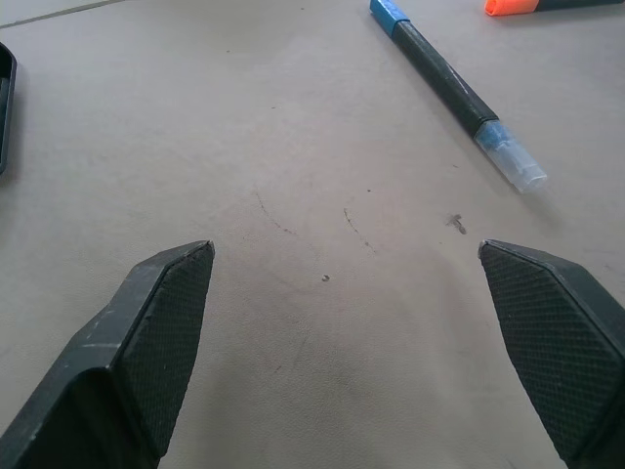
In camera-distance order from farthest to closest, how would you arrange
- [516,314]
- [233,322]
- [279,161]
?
[279,161], [233,322], [516,314]

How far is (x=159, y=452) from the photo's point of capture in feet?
0.227

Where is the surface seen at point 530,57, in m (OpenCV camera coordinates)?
(0.119, -0.098, 0.207)

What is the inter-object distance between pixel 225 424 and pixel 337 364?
0.114 feet

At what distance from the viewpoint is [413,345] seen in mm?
116

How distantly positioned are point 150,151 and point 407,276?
11.1 cm

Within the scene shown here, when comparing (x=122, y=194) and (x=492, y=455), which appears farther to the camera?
(x=122, y=194)

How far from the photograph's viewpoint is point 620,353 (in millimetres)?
57

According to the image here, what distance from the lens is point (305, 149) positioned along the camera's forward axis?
0.525 feet

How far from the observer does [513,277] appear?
0.087 meters

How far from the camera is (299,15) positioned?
22.1 cm

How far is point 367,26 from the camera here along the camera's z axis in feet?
0.717

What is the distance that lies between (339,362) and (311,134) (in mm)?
97

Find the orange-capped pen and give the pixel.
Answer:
(527, 5)

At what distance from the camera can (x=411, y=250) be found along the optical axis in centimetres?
13.5

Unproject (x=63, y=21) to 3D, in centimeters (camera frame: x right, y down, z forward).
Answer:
(-13.4, -11.6, 20.4)

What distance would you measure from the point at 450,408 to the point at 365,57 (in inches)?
6.77

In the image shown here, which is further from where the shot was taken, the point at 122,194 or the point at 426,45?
the point at 426,45
